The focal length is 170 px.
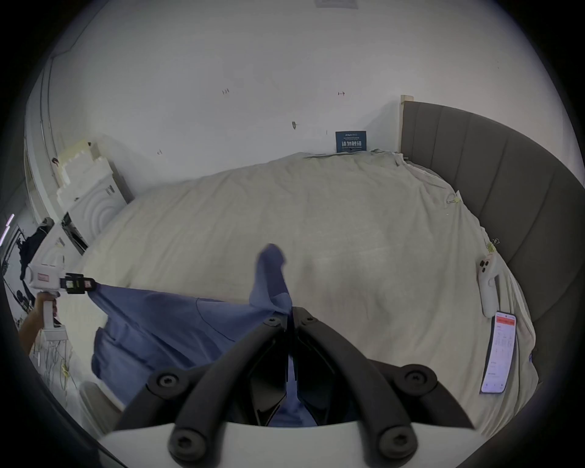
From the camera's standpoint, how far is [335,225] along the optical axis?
401 mm

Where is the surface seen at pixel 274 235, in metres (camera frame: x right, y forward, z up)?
(-0.045, 0.415, -0.002)

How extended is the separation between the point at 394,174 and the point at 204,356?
73.2 cm

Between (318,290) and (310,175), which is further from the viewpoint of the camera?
(310,175)

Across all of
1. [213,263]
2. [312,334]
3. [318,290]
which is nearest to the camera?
[312,334]

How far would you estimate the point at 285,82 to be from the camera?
65.8 centimetres

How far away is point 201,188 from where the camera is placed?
783 mm

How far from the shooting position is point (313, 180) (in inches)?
23.63

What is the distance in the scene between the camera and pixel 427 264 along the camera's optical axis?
272 mm

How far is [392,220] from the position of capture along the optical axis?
0.375 meters

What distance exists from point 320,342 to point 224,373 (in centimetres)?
4.1

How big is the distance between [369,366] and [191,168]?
1.306 metres

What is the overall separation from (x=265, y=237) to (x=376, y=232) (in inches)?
10.22

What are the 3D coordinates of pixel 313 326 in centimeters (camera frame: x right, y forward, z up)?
(1.0, 7.9, -4.6)

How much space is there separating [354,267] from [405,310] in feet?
0.408

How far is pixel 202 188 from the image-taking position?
30.72 inches

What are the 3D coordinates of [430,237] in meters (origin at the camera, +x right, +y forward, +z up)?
(0.311, 0.310, -0.007)

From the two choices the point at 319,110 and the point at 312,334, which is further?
the point at 319,110

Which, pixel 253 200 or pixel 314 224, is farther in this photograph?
pixel 253 200

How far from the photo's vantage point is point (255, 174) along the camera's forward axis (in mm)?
767

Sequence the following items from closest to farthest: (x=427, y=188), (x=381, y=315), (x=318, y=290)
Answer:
1. (x=381, y=315)
2. (x=318, y=290)
3. (x=427, y=188)

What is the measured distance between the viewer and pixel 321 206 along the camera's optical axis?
0.467 metres

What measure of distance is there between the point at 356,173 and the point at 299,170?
0.240m
